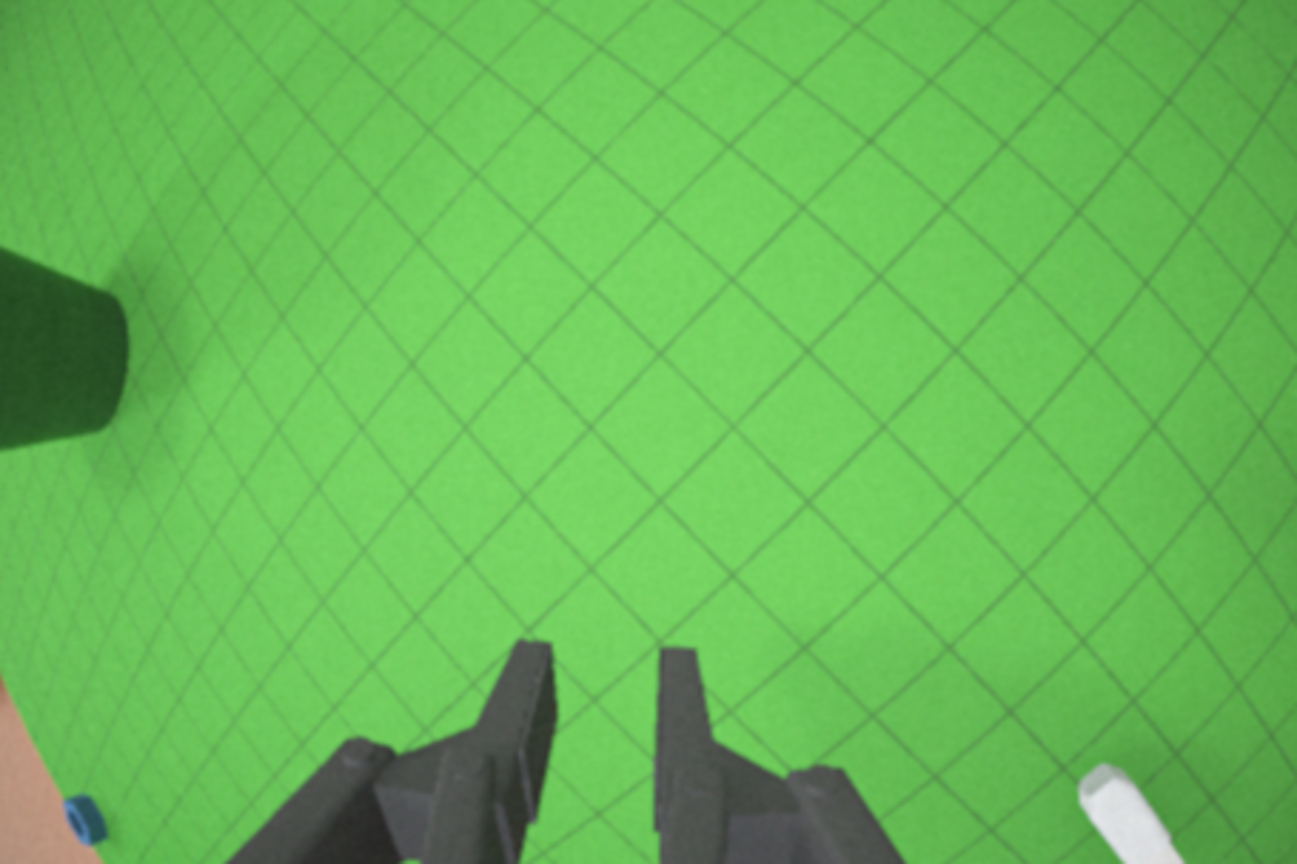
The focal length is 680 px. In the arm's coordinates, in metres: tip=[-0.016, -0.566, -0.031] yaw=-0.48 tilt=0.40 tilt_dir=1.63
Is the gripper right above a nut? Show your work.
Nut: at (89, 819)
Going straight down, the gripper lands at: (675, 605)
Error right in the image ≈ -0.303 m
Error up in the image ≈ -0.167 m
Image right, in the arm's axes = (cos(yaw), sin(yaw)) = (cos(-0.48), sin(-0.48)) = (0.887, -0.462)
Image up, in the arm's axes = (-sin(yaw), cos(yaw)) = (0.462, 0.887)
Move = error right × image right + error up × image up = -0.303 × (0.887, -0.462) + (-0.167) × (0.462, 0.887) = (-0.346, -0.008) m
Goal = tip + move = (-0.016, -0.566) + (-0.346, -0.008) = (-0.362, -0.574) m
Distance to move = √((-0.346)² + (-0.008)²) = 0.346 m
Lined up (within 0.02 m)? 0.346 ≥ 0.02, so no
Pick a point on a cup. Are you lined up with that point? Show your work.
Cup: at (24, 352)
Going straight down, the gripper lands at: (675, 605)
Error right in the image ≈ -0.218 m
Error up in the image ≈ 0.064 m
Image right, in the arm's axes = (cos(yaw), sin(yaw)) = (cos(-0.48), sin(-0.48)) = (0.887, -0.462)
Image up, in the arm's axes = (-sin(yaw), cos(yaw)) = (0.462, 0.887)
Move = error right × image right + error up × image up = -0.218 × (0.887, -0.462) + 0.064 × (0.462, 0.887) = (-0.164, 0.157) m
Goal = tip + move = (-0.016, -0.566) + (-0.164, 0.157) = (-0.180, -0.409) m
Distance to move = √((-0.164)² + 0.157²) = 0.227 m
Lined up (within 0.02 m)? 0.227 ≥ 0.02, so no
